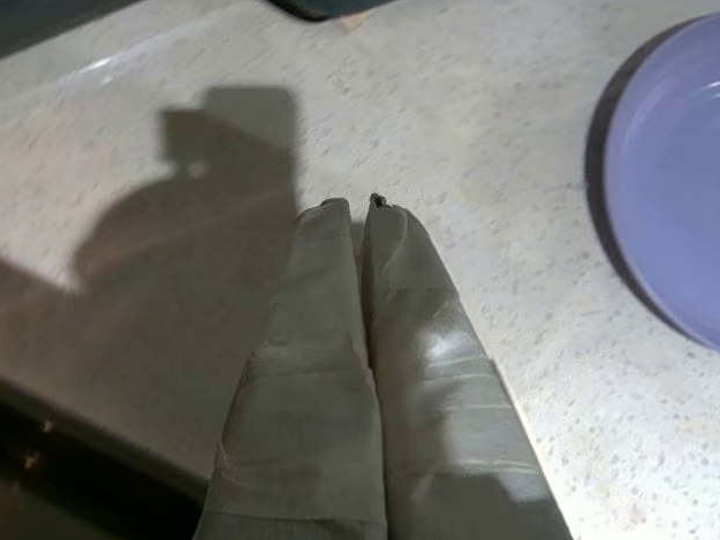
point (642, 50) distance from viewpoint:
426 millimeters.
estimated 3D distance, point (464, 182) to the counter at pixel (186, 141):
151 millimeters.
the counter at pixel (186, 141) distance from lens:
392 millimeters.
point (285, 149) camera range:
397 millimeters.
point (464, 182) depth (from camera):
406 millimeters.
point (598, 213) distance from lens:
414 millimeters.
